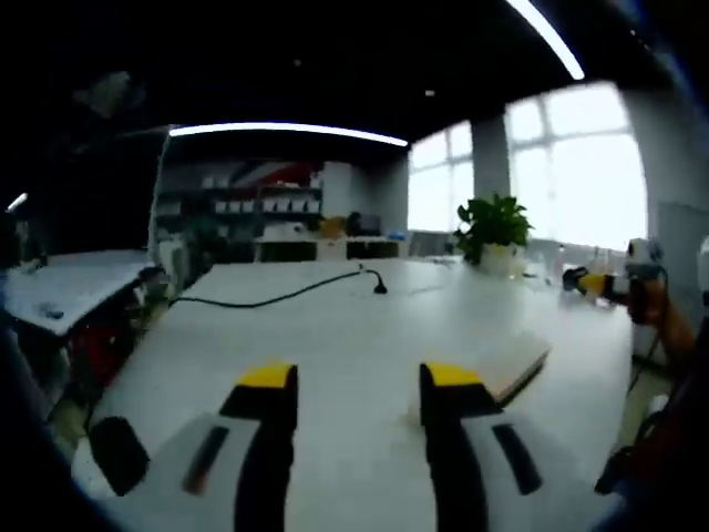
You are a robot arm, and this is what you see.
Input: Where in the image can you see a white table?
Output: 332,333
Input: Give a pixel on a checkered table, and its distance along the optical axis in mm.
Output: I don't see the checkered table anywhere in the frame.
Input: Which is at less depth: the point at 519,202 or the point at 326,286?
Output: That's the point at 326,286.
